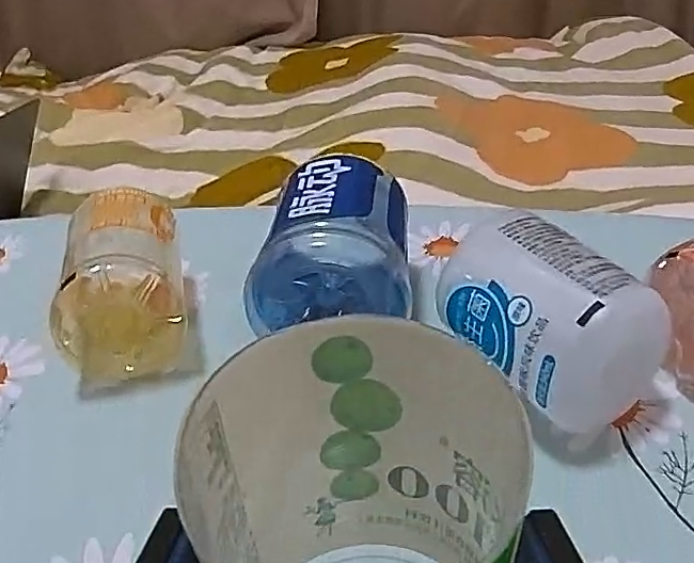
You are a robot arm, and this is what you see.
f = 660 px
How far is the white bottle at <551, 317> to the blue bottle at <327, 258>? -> Around 0.085 m
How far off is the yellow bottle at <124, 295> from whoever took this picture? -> Around 0.260 m
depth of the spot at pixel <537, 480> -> Around 0.217 m
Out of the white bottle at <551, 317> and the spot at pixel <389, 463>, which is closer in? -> The spot at pixel <389, 463>
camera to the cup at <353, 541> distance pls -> Around 0.159 m
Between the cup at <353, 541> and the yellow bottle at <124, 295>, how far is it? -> Around 0.151 m
